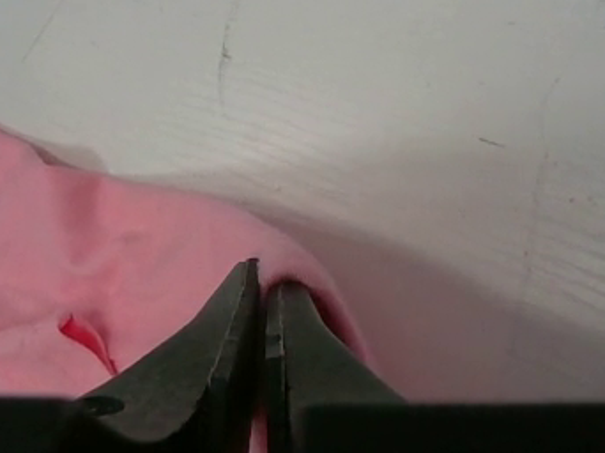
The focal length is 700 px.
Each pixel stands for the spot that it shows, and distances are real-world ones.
> How far is the point at (48, 62) located from the point at (239, 333)?
241 mm
> Depth estimate for the point at (186, 80), please.
257 mm
> What distance is the point at (0, 50) from the camera at?
323 mm
> Could you estimate how far the point at (595, 13) is from the camera?
181 mm
